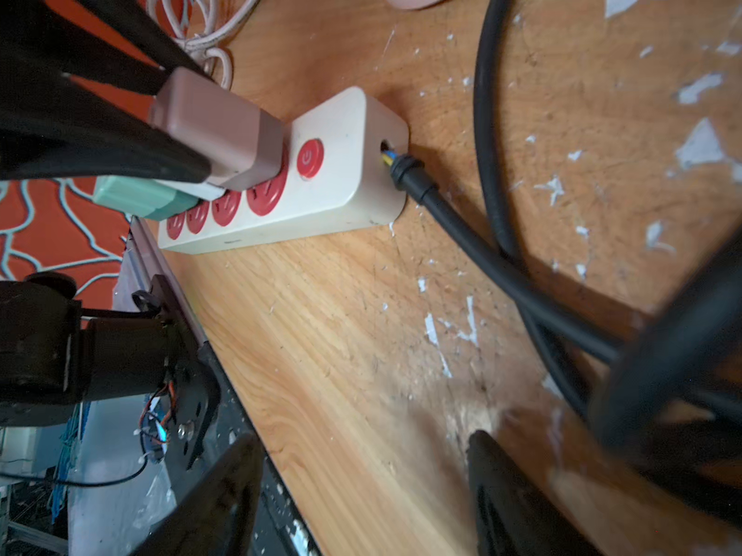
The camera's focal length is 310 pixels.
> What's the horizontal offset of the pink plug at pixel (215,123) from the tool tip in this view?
left: 5.5 cm
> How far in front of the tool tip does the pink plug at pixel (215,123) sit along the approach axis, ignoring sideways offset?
6.3 cm
